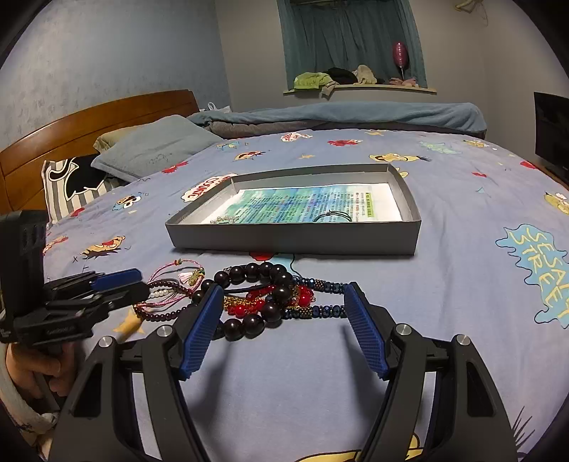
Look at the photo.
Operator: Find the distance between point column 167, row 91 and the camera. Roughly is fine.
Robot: Depth: 130cm.
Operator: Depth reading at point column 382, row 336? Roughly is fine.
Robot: Approximately 7cm.
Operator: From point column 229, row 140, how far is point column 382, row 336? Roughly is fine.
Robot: Best guess: 125cm.
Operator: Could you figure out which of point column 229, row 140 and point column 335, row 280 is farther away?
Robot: Point column 229, row 140 is deeper.
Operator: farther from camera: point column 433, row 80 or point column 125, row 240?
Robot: Farther: point column 433, row 80
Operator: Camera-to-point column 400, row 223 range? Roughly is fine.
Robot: Roughly 16cm from the viewpoint.
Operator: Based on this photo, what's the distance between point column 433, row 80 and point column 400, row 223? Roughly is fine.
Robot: About 237cm.
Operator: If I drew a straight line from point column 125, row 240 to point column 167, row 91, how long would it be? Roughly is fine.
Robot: Around 162cm.
